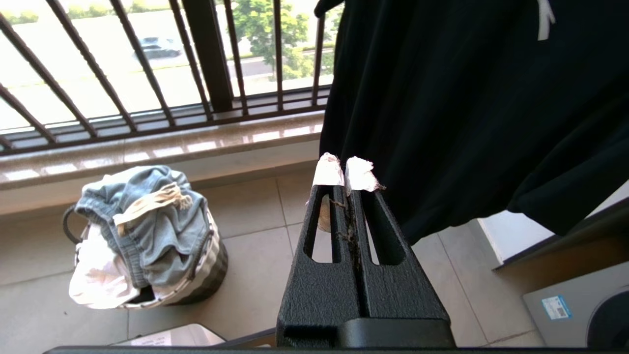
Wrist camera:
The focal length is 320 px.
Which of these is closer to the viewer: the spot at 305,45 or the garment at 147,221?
The garment at 147,221.

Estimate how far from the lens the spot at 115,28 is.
Roughly 94.0 centimeters.

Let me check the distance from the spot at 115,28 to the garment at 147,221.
Roughly 60.6 centimeters.

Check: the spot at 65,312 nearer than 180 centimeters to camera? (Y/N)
Y.

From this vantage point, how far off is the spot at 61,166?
Roughly 119.0 centimeters.

